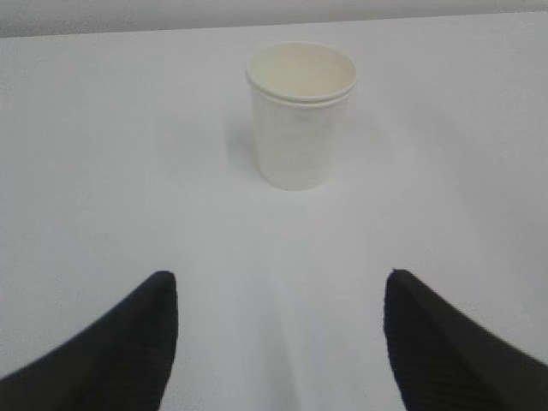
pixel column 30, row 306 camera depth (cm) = 23.5
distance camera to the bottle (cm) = Not visible.
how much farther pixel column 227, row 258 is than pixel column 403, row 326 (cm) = 15.9
